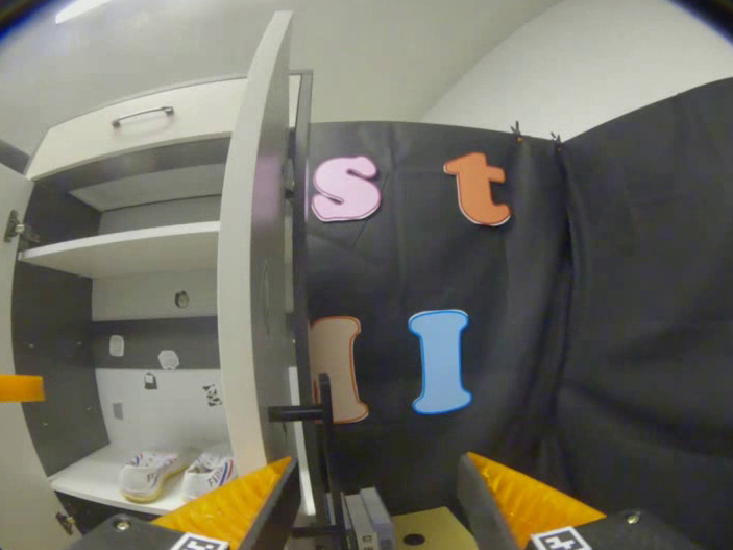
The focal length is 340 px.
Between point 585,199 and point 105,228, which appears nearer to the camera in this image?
point 105,228

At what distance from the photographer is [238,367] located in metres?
0.125

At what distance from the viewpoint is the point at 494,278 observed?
0.830 m

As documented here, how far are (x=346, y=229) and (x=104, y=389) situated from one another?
75.7 cm

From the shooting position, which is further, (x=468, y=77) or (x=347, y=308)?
(x=468, y=77)

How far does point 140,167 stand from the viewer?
0.449 meters

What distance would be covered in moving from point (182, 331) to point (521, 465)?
0.984 meters

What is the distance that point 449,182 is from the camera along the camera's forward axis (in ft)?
2.936

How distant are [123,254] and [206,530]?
0.542 meters

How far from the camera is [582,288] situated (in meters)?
0.781

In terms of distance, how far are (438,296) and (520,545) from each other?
2.549 ft

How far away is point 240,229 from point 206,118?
1.322ft

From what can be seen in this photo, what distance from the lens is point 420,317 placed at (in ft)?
2.658

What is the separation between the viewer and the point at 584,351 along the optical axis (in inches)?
28.72

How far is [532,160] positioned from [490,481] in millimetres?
1055

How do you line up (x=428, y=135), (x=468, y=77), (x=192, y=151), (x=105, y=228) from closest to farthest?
(x=192, y=151)
(x=105, y=228)
(x=428, y=135)
(x=468, y=77)

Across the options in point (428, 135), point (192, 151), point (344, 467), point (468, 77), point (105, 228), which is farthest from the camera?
point (468, 77)

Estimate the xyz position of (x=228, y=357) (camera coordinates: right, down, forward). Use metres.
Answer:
(-0.057, 0.036, 0.124)

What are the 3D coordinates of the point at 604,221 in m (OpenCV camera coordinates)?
(0.637, -0.192, 0.737)

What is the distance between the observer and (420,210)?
878 mm

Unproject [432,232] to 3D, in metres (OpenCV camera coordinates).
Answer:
(0.170, -0.130, 0.859)

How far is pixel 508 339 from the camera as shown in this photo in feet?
2.572

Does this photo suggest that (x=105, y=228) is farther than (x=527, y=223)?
No
